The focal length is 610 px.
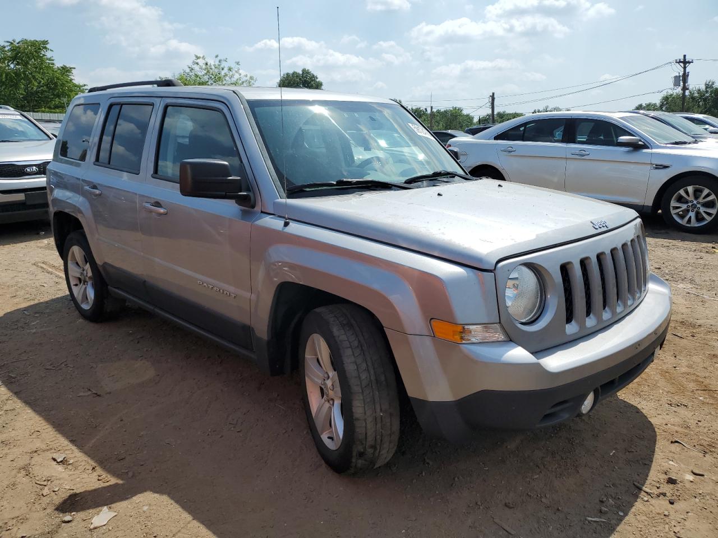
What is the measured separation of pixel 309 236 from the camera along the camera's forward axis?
2.90 meters

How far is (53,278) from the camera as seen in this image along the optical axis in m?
6.74

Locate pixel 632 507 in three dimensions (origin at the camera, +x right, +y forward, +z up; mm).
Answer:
(1214, 2703, -1060)

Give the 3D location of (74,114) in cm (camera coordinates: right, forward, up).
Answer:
(-245, 524, 133)

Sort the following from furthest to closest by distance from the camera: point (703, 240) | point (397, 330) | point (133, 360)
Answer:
point (703, 240), point (133, 360), point (397, 330)

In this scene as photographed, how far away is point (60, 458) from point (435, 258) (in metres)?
2.29

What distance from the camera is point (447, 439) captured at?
2539mm

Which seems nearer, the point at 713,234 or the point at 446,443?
the point at 446,443

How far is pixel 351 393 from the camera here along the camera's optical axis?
105 inches

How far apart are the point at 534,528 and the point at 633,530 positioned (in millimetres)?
405

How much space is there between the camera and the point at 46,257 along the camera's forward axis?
7762mm

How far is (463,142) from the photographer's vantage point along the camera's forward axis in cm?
1009

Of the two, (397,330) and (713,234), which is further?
(713,234)

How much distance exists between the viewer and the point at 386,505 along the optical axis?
9.14ft

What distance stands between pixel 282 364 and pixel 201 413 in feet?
2.44

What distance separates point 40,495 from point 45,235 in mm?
7229

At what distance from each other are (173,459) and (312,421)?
774mm

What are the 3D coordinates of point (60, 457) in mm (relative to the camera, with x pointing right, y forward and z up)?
(-1587, 3234, -1003)

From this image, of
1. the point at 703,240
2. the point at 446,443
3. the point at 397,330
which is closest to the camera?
the point at 397,330

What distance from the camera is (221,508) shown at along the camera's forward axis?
279cm

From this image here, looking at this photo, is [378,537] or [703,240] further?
[703,240]

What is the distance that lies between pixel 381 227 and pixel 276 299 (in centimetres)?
73

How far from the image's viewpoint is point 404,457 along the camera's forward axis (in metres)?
3.14
